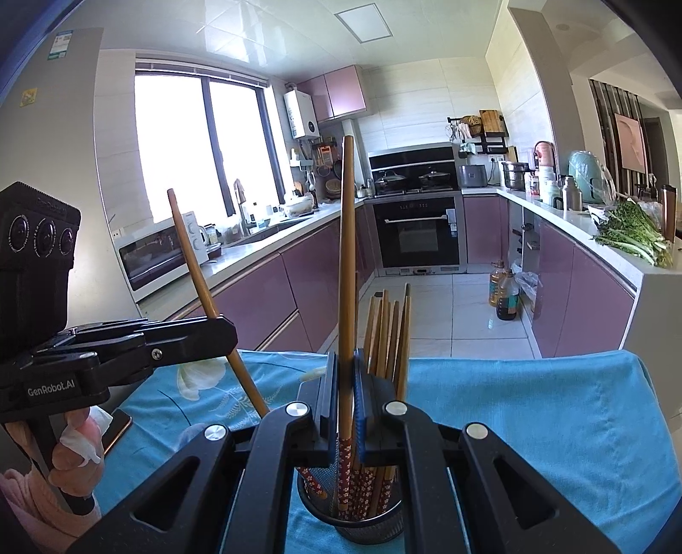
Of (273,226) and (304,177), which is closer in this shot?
(273,226)

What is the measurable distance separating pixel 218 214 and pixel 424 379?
5.908 feet

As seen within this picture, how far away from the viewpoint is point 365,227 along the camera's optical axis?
2.408m

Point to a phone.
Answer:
[117, 426]

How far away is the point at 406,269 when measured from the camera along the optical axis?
2.505 meters

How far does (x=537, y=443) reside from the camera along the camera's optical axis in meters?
0.195

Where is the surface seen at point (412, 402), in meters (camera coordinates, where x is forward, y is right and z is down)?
(0.310, 0.090, 0.139)

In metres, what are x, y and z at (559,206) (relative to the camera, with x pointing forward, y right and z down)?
(0.873, 1.034, -0.424)

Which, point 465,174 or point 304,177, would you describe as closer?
point 465,174

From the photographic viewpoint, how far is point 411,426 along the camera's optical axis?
7.0 cm

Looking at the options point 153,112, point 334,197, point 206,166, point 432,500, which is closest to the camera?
point 432,500

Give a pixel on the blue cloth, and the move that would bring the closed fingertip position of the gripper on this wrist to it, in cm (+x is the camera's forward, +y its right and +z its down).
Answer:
(533, 426), offset (8.8, 22.3, 11.8)

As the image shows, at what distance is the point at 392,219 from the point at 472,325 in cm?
123.1

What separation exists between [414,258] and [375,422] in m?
2.477

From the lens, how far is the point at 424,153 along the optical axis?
2282 mm

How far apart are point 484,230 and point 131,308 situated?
244.7 centimetres

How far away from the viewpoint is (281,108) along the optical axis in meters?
2.017

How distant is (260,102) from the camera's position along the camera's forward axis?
1.933 meters

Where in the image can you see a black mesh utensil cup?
(354,518)

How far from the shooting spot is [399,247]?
2.430m
